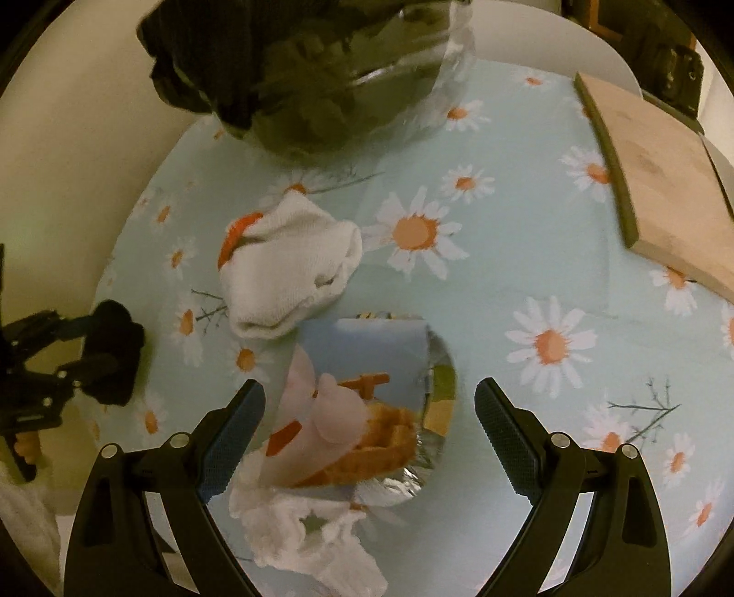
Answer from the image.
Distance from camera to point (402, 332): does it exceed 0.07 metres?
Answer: yes
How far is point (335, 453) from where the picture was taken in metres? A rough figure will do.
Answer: Close to 0.10 metres.
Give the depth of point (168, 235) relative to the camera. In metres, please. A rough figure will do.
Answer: 0.25 metres or so.
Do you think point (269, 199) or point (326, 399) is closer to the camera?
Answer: Point (326, 399) is closer to the camera.
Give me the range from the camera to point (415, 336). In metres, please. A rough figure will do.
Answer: Close to 0.12 metres.
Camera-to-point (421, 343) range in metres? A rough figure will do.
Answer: Roughly 0.12 metres from the viewpoint.
